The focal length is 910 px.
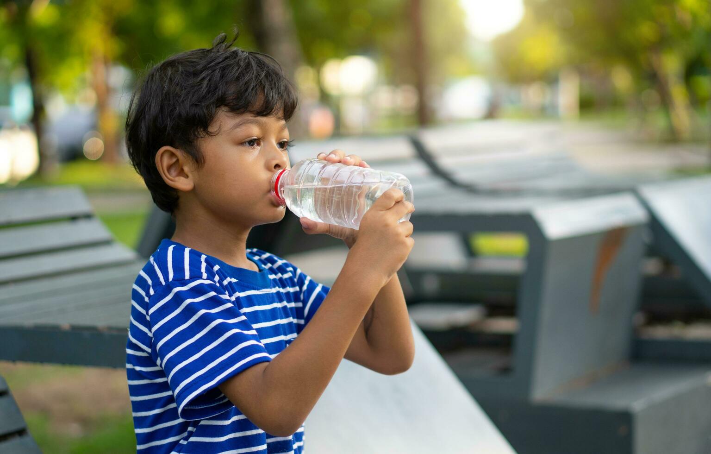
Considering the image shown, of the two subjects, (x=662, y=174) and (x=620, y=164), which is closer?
(x=662, y=174)

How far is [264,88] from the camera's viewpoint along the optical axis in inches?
70.4

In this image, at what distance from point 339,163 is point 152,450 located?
27.2 inches

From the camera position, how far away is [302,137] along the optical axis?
11.3m

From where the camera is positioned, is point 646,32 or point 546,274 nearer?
point 546,274

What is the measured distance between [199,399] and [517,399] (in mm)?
2497

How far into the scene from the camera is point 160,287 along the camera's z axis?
1.67 meters

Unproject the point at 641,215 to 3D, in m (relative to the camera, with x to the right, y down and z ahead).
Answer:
(1.41, -0.06, 4.49)

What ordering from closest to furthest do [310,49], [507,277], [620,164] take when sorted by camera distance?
1. [507,277]
2. [620,164]
3. [310,49]

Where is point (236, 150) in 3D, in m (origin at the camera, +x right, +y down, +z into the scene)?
(-0.23, -0.15, 1.77)

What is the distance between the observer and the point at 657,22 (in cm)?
1936

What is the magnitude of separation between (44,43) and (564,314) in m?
18.7

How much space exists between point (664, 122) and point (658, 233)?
32740 millimetres

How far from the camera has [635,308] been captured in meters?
4.65

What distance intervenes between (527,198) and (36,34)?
1601 cm

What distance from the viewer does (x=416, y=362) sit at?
3.02m

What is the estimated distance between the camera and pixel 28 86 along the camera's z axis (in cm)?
1897

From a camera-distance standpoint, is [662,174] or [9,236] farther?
[662,174]

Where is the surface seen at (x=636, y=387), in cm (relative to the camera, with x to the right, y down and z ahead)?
(125, 71, 403)

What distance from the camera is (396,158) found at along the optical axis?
18.6 feet

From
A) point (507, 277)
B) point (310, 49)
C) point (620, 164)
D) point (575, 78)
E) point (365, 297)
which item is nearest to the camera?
point (365, 297)

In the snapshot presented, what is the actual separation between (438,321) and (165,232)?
70.2 inches

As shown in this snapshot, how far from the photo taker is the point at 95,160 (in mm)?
28672
